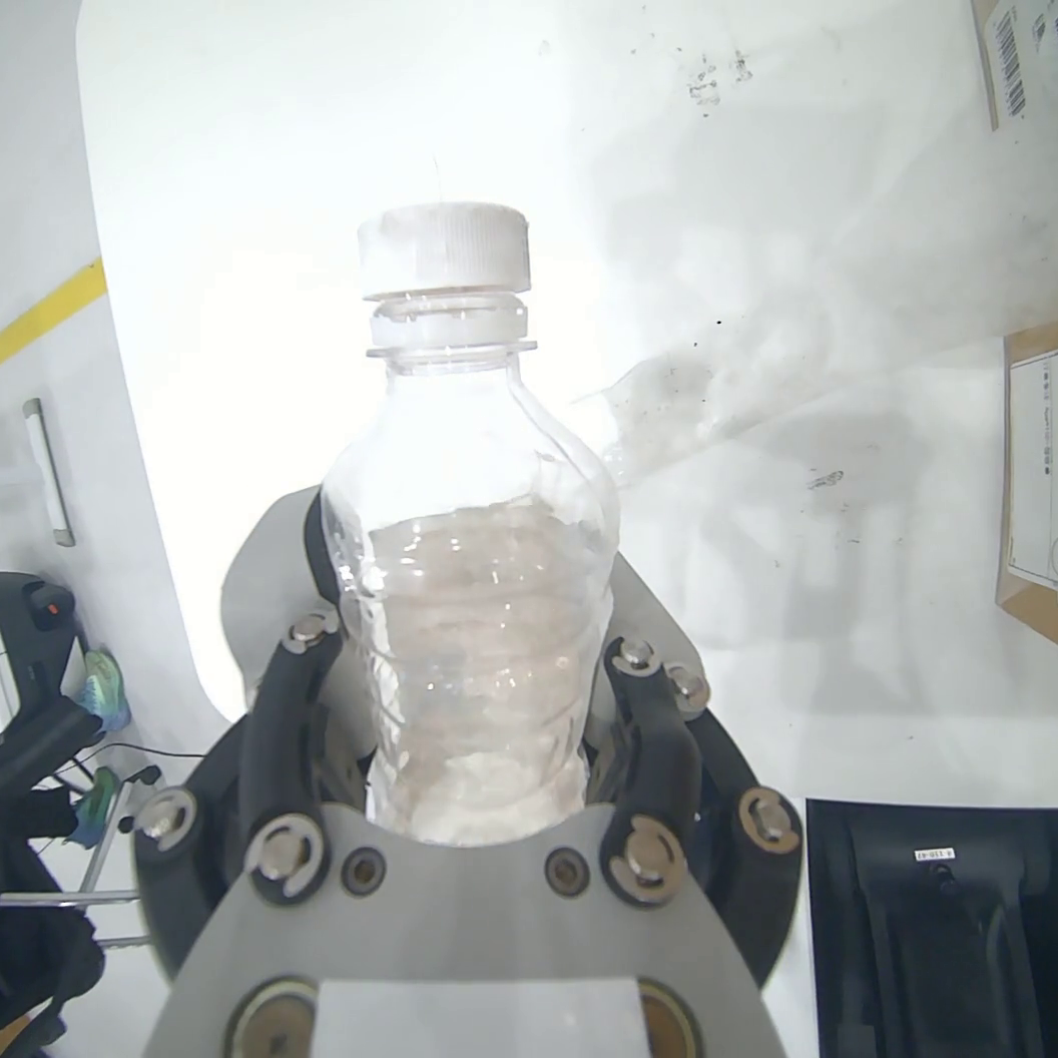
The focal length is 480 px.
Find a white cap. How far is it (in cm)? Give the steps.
Location: (442, 243)
Edge pixels: (360, 253), (527, 245)
Size in the image = sqrt((527 - 360)^2 + (253 - 245)^2) = 167 px
Real size ≈ 3.0 cm
Distance = focal length * real size / size in the image = 480 * 3.0 / 167 = 8.6 cm
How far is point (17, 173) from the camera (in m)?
1.315
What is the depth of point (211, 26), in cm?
26.2
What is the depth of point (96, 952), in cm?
118.6
